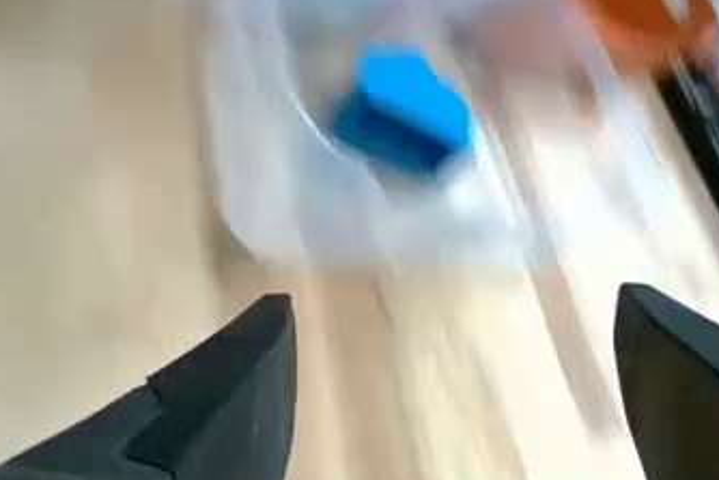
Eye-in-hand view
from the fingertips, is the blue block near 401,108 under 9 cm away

no

